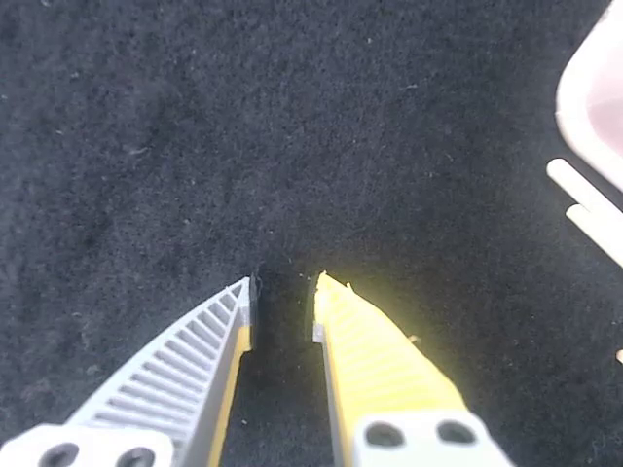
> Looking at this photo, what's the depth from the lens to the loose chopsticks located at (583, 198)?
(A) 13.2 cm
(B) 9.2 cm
A
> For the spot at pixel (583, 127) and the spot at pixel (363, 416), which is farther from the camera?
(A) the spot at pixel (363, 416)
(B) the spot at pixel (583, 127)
B
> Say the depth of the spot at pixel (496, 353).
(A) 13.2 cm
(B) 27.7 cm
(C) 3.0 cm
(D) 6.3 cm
A
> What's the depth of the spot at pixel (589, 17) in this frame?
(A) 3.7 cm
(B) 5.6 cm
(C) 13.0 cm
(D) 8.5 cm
C
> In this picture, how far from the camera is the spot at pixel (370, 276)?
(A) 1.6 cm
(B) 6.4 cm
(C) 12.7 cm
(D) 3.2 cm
C
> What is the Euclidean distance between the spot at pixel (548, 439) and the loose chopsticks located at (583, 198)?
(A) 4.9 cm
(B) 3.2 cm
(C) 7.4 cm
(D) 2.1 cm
C
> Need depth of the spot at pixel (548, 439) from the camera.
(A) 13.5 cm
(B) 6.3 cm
A
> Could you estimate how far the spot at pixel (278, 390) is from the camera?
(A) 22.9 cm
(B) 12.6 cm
B
